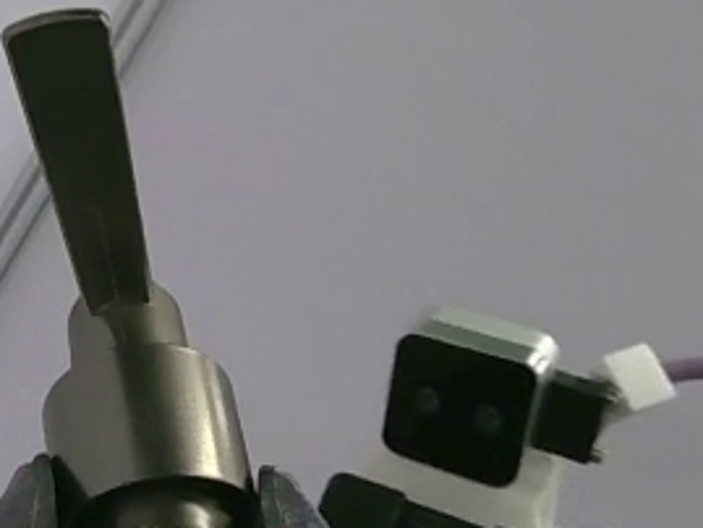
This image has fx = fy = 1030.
Query: Estimate depth: the surface at [557, 90]. Give it in centimetres. Roughly is fine.
Result: 84
Query: How far is the surface at [116, 328] from where the picture was taken? Give it in centimetres. Roughly is fine.
Result: 15
Query: Tell me if the surface at [537, 118] is beyond 36 centimeters from the camera. Reply YES or NO.
Result: YES
Query: Say the depth of the surface at [505, 79]. Give it in centimetres. Roughly is fine.
Result: 85
Query: Depth to the surface at [445, 469], please. Give it in centimetres. Roughly is fine.
Result: 30
